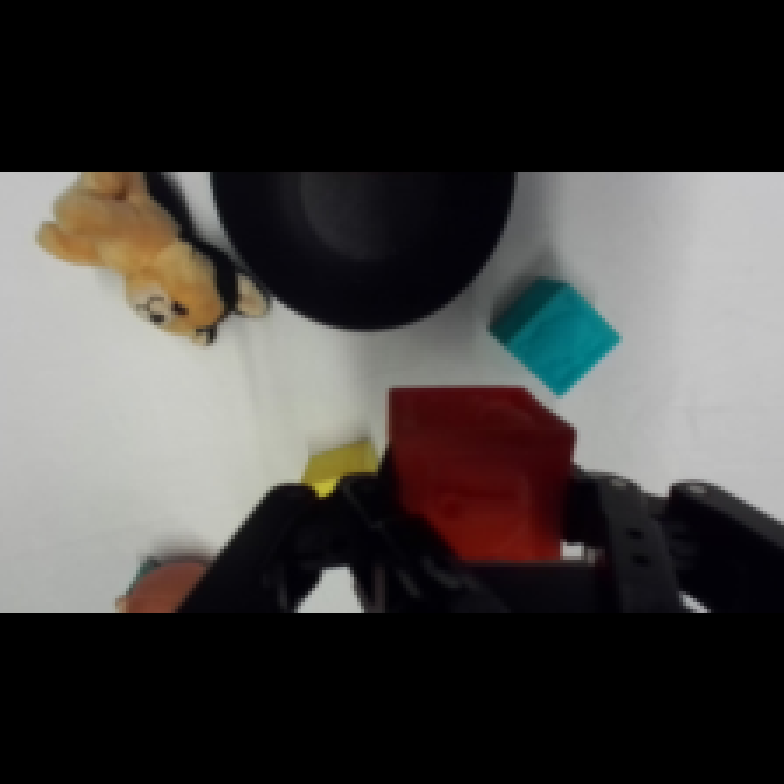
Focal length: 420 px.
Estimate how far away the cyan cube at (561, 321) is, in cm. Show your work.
Real span ≈ 5.3 cm
Opposite edges: (523, 360), (582, 301)
Apparent span = √((582 - 523)² + (360 - 301)²) = 83 px
Depth = focal length × real span / apparent span = 420 × 5.3 / 83 = 26.8 cm
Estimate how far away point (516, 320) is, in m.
0.300
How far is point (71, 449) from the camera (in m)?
0.374
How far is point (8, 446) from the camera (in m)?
0.374
